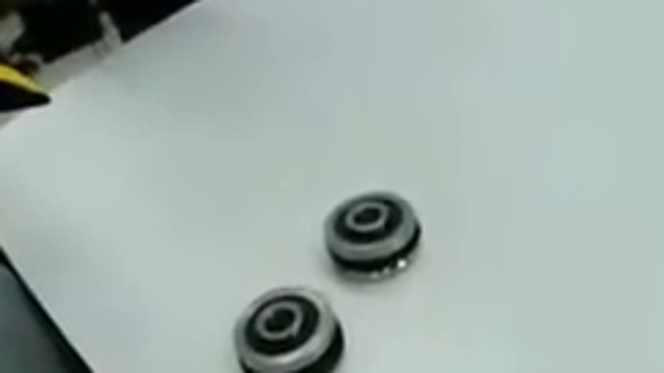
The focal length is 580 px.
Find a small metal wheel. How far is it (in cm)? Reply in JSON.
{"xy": [283, 335], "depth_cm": 21.9}
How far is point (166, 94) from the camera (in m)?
0.483
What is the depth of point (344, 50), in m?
0.446
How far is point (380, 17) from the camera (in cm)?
48.2
